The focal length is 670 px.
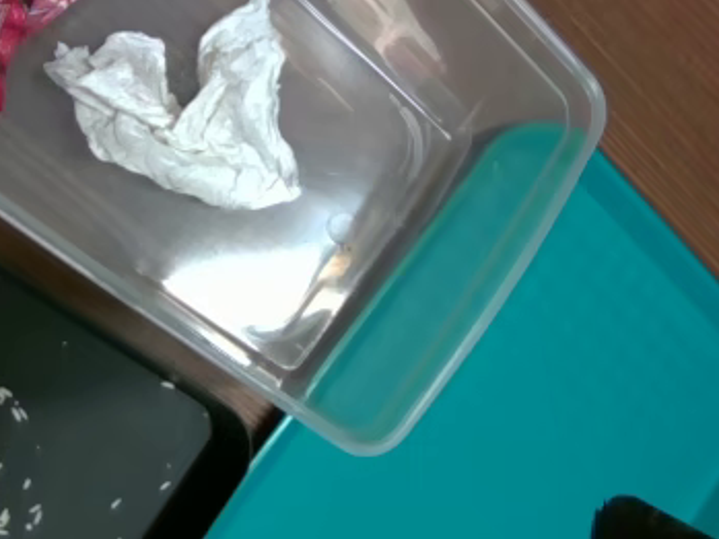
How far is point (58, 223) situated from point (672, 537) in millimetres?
283

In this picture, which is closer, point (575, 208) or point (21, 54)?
point (21, 54)

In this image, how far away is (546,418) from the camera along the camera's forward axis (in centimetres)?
41.7

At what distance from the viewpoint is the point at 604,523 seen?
9.8 cm

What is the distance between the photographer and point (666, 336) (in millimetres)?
451

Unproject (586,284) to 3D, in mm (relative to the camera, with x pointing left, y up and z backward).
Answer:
(-135, -10, -423)

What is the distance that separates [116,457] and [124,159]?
0.476 ft

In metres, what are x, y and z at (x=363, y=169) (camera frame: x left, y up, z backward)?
(-0.001, 0.053, -0.359)

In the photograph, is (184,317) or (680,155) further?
(680,155)

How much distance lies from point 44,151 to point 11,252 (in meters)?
0.05

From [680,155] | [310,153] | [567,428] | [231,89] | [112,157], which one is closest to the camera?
[112,157]

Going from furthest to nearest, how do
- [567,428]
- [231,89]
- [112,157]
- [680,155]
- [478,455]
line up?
[680,155] → [567,428] → [478,455] → [231,89] → [112,157]

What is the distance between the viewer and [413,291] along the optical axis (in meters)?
0.34

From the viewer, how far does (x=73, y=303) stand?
0.30 meters

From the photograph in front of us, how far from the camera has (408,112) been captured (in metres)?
0.37

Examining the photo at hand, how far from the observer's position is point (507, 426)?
40.5cm

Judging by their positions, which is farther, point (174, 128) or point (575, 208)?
point (575, 208)

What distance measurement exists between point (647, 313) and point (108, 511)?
342 mm

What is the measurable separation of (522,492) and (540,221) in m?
0.20

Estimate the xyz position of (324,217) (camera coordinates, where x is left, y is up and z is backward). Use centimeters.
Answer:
(1.9, 2.7, -35.1)

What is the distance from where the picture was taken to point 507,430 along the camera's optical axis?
0.41 metres

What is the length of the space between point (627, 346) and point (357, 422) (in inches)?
9.35

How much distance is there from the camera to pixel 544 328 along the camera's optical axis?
1.354 ft
